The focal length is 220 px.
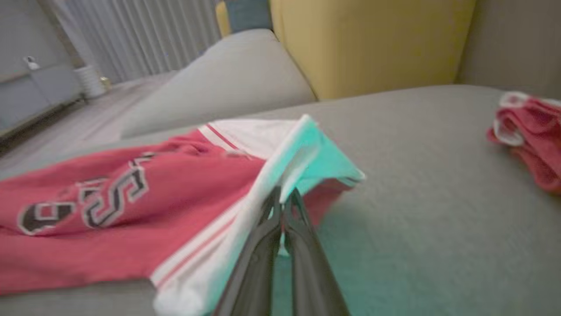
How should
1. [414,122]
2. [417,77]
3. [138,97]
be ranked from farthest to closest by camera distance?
[138,97]
[417,77]
[414,122]

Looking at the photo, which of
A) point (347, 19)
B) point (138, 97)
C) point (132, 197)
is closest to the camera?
point (132, 197)

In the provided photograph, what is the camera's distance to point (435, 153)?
21.0cm

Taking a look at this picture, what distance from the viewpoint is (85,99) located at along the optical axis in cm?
264.4

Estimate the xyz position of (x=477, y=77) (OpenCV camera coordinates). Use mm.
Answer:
(423, -210, 448)

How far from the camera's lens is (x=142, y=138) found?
14.94 inches

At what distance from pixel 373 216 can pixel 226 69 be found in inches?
29.17

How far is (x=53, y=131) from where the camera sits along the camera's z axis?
6.204 ft

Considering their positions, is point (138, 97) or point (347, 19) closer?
point (347, 19)

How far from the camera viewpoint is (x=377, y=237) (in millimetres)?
151

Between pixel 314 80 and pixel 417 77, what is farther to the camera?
pixel 314 80

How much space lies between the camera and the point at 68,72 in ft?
7.640

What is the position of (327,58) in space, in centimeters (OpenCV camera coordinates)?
(10.5, -26.6, 48.9)

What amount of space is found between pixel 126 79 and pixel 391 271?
4406mm

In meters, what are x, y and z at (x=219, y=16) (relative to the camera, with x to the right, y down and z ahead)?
(-0.678, -1.759, 2.344)

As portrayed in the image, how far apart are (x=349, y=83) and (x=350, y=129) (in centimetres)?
27.4

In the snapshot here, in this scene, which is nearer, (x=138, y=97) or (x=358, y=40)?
(x=358, y=40)

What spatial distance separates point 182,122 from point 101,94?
3.293 meters

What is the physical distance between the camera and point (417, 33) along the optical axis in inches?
16.49

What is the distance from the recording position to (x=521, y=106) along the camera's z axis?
0.161m

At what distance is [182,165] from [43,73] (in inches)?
123.56

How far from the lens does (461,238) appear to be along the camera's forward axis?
0.142 meters

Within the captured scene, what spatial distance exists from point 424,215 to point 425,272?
0.045 m
